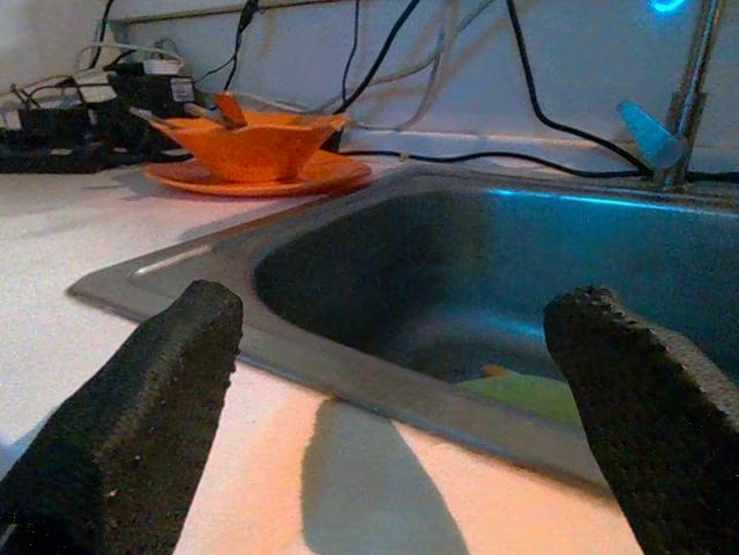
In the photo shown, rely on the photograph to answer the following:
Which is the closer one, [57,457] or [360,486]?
[57,457]

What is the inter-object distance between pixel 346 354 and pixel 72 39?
87.7 centimetres

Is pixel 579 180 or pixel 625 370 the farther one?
pixel 579 180

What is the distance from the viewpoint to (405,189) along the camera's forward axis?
469mm

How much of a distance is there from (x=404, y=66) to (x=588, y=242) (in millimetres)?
300

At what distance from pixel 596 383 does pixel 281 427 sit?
0.094m

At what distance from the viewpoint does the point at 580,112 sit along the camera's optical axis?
1.632ft

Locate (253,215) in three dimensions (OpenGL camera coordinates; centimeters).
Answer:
(-9.4, 4.2, -36.8)

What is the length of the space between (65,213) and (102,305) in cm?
21.4

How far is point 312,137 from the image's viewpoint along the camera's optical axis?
0.436 meters

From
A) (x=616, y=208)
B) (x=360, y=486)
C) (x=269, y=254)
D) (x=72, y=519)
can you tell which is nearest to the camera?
(x=72, y=519)

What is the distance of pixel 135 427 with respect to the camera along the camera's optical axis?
0.059 meters

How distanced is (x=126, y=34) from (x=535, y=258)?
805 millimetres

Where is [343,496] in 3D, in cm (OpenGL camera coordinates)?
(-0.7, -5.8, -11.7)

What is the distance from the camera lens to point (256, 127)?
0.397 metres

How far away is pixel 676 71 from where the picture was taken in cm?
44.1

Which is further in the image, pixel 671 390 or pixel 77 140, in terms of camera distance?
pixel 77 140

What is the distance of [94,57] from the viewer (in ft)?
2.599

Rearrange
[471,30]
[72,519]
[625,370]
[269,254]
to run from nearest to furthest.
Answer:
[72,519]
[625,370]
[269,254]
[471,30]

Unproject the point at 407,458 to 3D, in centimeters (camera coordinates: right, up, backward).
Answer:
(1.0, -5.1, -12.6)

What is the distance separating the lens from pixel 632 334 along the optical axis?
0.075m

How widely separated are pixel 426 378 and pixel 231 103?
0.292 meters

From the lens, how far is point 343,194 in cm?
43.6
